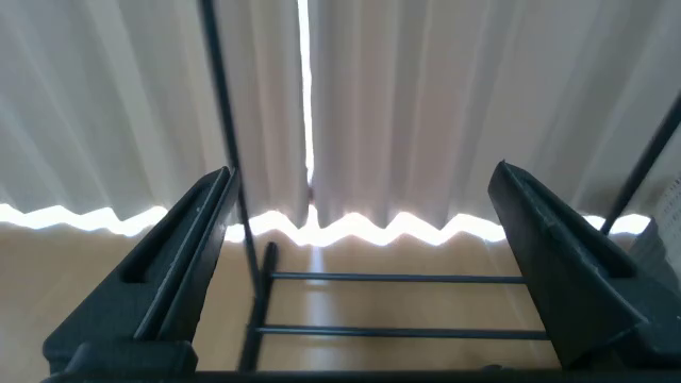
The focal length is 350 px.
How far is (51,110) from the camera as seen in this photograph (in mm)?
899

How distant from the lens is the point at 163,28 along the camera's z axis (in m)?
0.776

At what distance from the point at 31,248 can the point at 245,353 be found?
0.798 m

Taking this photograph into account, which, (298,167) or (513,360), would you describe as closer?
(513,360)

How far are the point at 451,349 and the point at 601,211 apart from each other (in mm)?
661

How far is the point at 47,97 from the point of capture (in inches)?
34.51

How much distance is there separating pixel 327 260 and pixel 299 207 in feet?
0.571

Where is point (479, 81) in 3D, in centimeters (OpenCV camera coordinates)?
(33.0, -25.5, 81.0)

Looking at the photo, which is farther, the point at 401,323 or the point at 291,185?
the point at 291,185

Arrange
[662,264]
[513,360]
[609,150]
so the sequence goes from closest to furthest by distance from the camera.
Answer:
[662,264], [513,360], [609,150]

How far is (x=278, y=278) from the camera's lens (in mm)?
945

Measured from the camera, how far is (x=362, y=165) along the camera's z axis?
3.176 ft

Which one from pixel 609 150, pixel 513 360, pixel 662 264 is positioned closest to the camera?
pixel 662 264

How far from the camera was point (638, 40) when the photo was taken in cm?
76.0

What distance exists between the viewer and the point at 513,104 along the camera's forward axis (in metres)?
0.856

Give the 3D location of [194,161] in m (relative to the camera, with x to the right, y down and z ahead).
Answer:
(-0.414, -0.085, 1.002)

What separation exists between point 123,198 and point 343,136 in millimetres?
715

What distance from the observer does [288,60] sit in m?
0.790

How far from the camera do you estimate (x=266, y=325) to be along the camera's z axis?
0.826 metres

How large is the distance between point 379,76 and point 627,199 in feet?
1.818

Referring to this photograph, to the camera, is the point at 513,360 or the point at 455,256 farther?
the point at 455,256

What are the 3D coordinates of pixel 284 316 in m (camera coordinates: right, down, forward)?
(-0.132, 0.314, 0.863)

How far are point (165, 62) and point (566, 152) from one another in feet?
3.449
